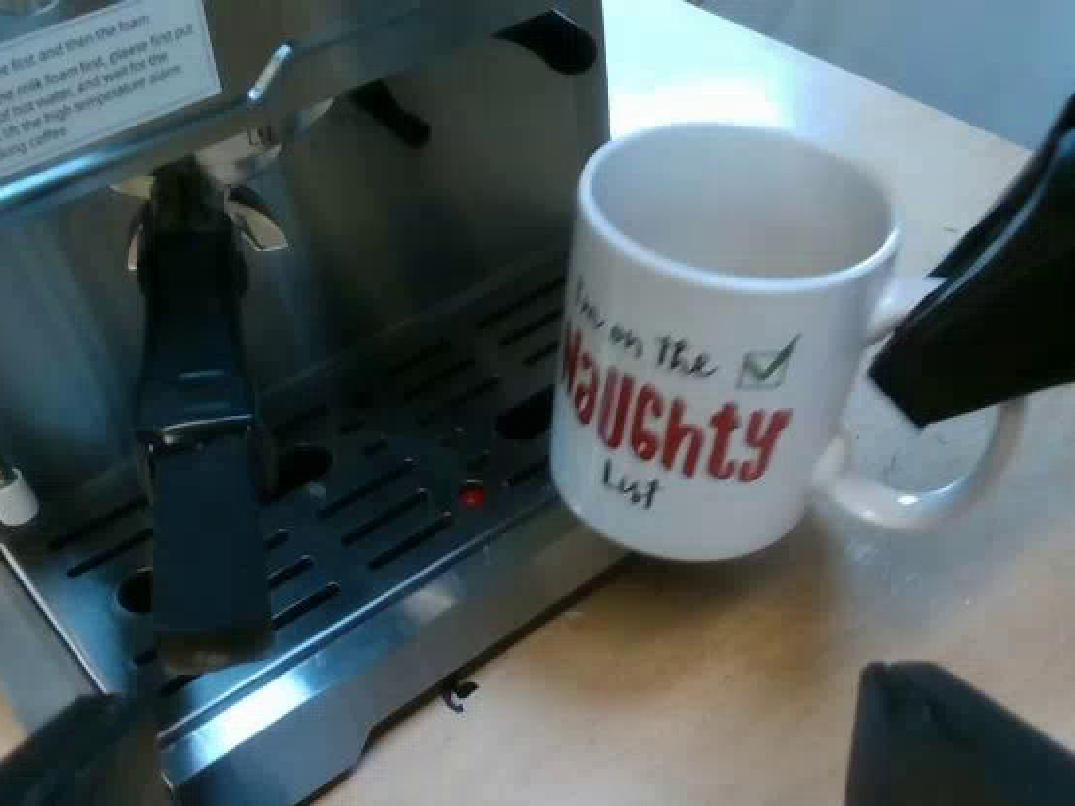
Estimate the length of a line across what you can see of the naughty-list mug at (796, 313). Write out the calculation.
Physical size ≈ 10.8 cm
Endpoints: (778, 537), (811, 144)
Apparent size = √((811 − 778)² + (537 − 144)²) = 394 px
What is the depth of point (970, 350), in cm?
27.2
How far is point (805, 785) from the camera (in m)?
0.398
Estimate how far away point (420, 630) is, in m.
0.384
